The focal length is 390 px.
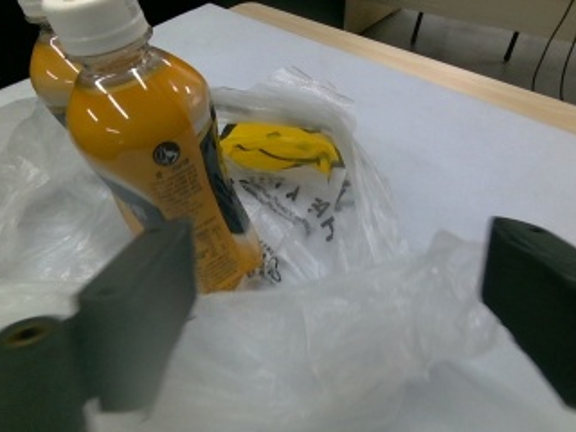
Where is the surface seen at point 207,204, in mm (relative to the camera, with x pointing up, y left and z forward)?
(5, 37, 184)

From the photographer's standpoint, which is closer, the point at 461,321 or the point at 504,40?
the point at 461,321

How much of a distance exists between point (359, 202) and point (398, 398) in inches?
4.79

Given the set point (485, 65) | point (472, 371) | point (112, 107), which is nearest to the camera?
point (112, 107)

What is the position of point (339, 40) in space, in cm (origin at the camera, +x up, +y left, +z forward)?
(21.8, -6.4, 48.3)

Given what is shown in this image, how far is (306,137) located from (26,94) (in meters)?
0.378

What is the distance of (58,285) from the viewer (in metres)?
0.248

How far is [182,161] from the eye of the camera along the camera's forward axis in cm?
16.2

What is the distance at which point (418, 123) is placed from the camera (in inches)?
12.74

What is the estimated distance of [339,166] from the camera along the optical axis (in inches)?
10.78

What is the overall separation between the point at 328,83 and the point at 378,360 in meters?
0.279

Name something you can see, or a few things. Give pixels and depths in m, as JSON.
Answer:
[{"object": "bottle", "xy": [157, 162], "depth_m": 0.156}]

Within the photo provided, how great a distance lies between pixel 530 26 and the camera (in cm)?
125.8

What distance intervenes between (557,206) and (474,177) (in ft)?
0.179

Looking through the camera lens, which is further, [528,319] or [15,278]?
[15,278]

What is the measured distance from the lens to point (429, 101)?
1.122 ft

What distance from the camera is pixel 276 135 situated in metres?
0.272

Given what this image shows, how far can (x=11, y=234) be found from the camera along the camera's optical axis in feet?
0.910
